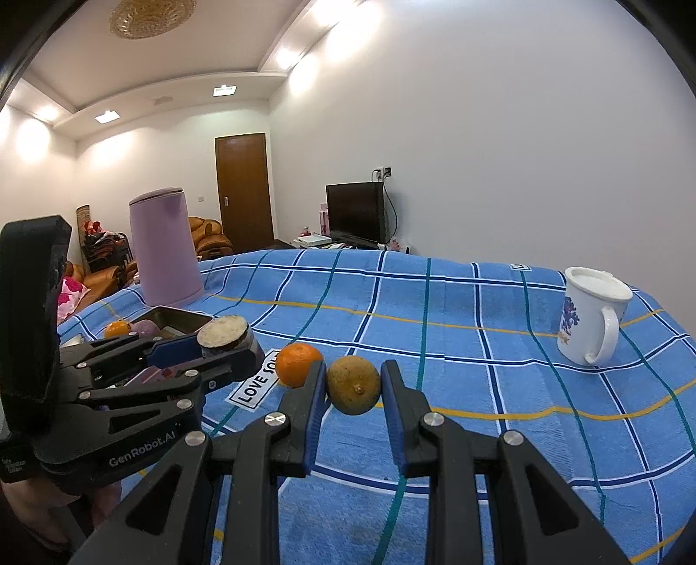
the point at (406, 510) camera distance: 0.4 feet
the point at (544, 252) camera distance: 3.3 feet
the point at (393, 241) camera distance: 5.9 feet
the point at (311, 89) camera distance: 7.6 feet
